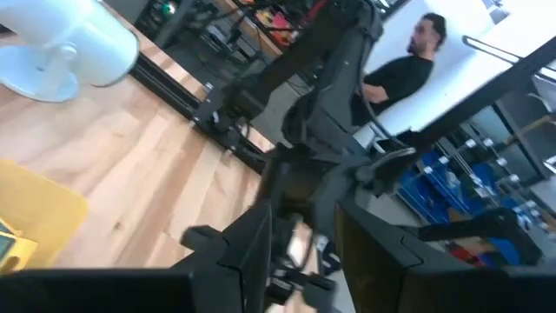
Are the camera and the spot at pixel (x=348, y=113) separated by more than 0.71m? -> No
Please tell me the depth of the spot at pixel (x=184, y=185) as seen from the camera. -> Approximately 0.522m.
hey which is further back, the spot at pixel (x=477, y=144) or the spot at pixel (x=245, y=133) -> The farther one is the spot at pixel (x=477, y=144).
Is the spot at pixel (x=345, y=214) more than 0.16m from where the picture was taken? -> No
Tell me the distance from the viewpoint to the spot at pixel (x=526, y=66). -> 0.560m.
